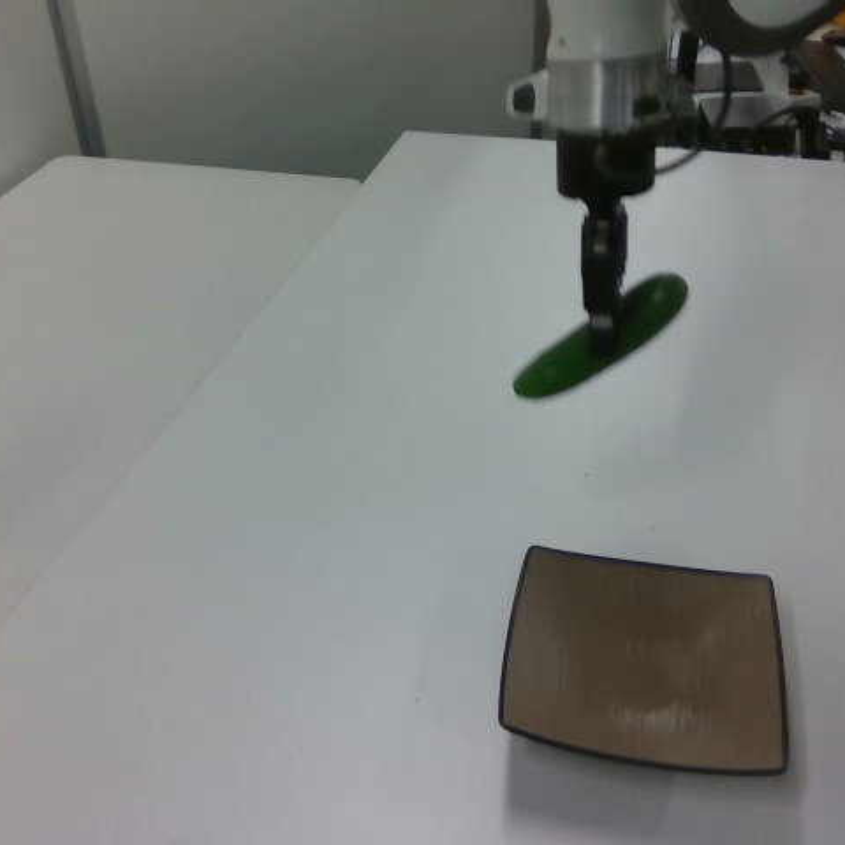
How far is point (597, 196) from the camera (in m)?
0.818
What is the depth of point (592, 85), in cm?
78.0
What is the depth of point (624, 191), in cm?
81.5
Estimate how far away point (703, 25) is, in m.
0.695
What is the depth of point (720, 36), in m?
0.692
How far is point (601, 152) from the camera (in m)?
0.827
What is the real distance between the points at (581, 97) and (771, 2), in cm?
15.4
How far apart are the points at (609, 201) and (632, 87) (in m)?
0.085
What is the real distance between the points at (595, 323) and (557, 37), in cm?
22.1
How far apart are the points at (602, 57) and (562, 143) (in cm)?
7.4
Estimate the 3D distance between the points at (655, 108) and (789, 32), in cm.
11.7
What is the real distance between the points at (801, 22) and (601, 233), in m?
0.202
